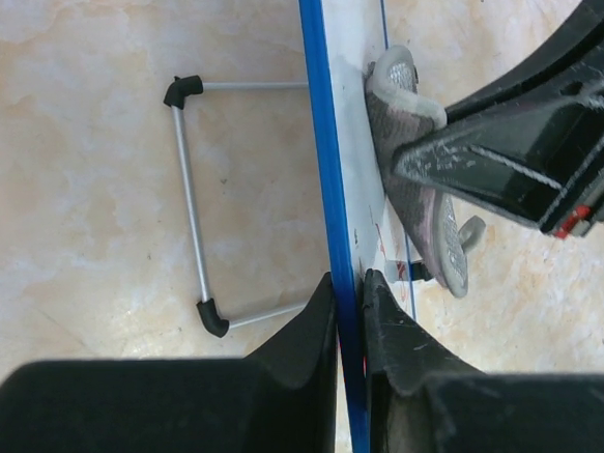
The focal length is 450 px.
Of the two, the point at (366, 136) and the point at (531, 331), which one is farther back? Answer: point at (531, 331)
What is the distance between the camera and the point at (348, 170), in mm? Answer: 129
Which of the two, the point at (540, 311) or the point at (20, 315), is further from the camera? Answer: point at (540, 311)
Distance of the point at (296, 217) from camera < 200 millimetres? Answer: no
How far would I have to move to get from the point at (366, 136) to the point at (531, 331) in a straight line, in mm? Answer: 360
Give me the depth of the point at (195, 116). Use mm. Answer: 282
